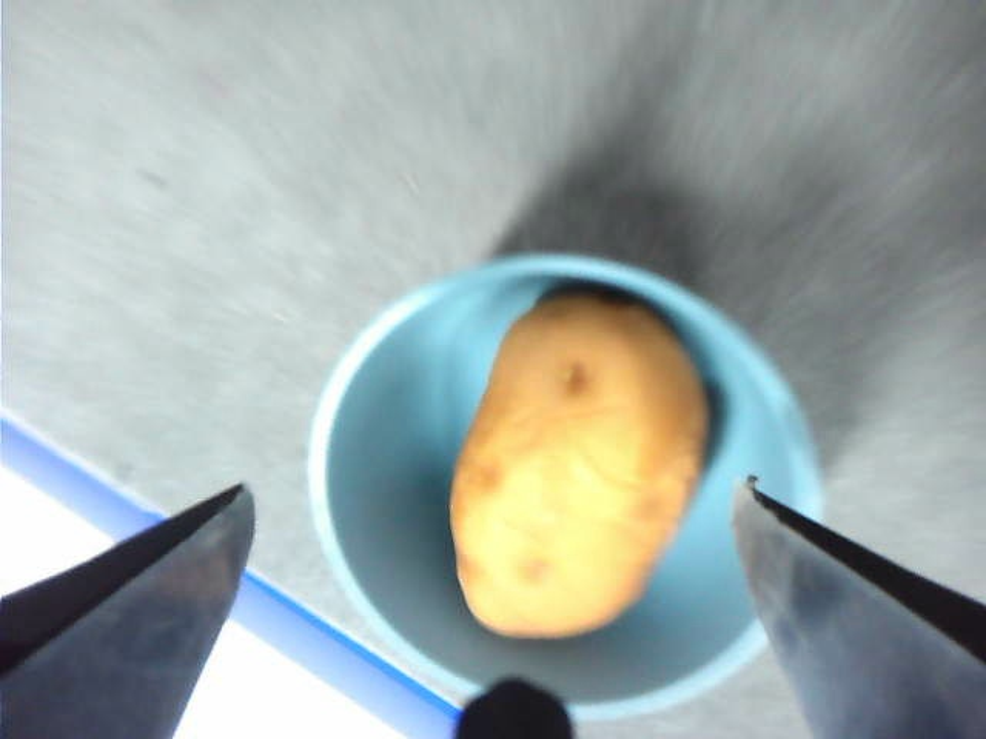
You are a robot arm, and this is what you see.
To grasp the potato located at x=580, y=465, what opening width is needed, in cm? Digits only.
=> 5.6
